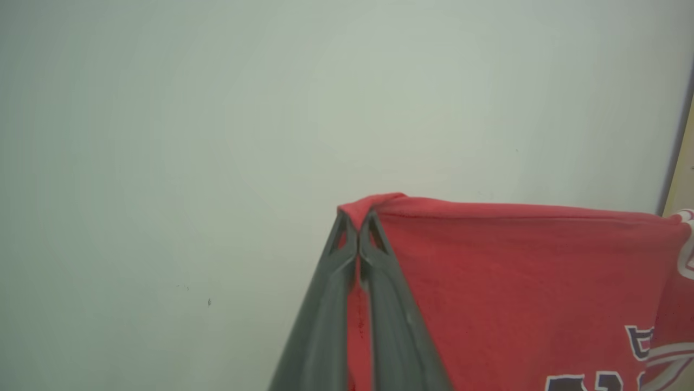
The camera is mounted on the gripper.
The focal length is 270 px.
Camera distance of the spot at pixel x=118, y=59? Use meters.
Approximately 0.268 m
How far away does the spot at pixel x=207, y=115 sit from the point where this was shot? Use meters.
Approximately 0.310 m
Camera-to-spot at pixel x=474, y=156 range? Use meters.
Approximately 0.499 m
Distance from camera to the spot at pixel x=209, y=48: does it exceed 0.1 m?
Yes
